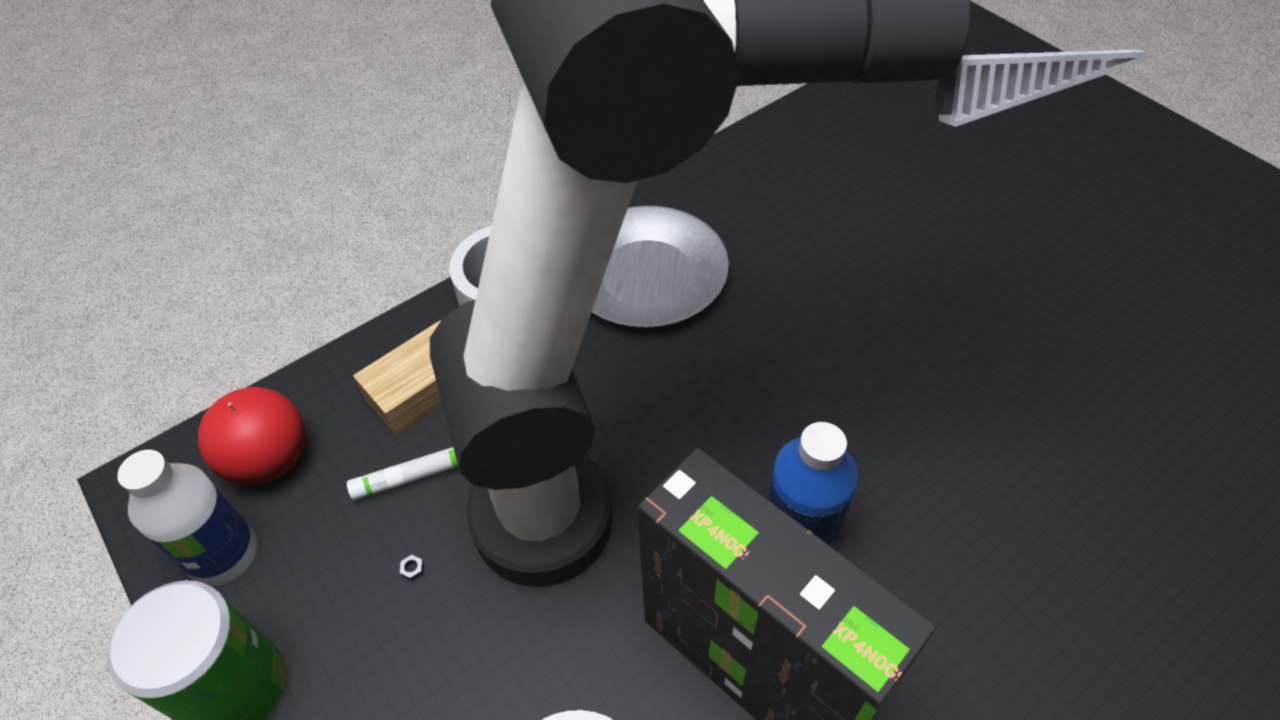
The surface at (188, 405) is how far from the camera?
About 1.715 meters
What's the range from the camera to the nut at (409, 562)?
About 0.689 meters
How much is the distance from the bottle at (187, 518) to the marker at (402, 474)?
About 0.162 meters
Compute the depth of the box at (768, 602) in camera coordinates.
About 0.474 meters
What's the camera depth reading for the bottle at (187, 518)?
About 0.617 meters
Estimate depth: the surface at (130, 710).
About 1.374 meters
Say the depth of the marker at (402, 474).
About 0.724 meters
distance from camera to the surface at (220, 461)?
About 0.690 meters
